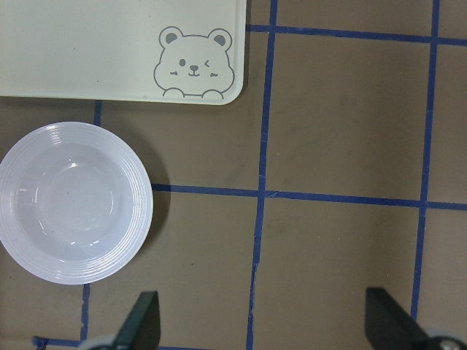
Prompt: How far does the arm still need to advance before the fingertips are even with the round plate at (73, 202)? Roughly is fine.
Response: 13 inches more.

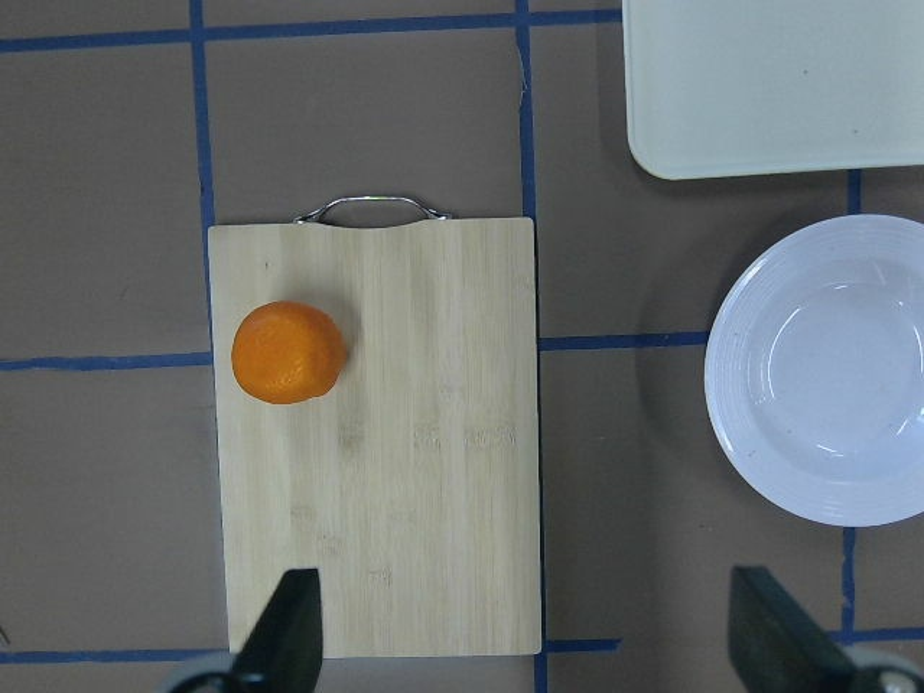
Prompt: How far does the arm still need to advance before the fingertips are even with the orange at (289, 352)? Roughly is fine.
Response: 11 inches more.

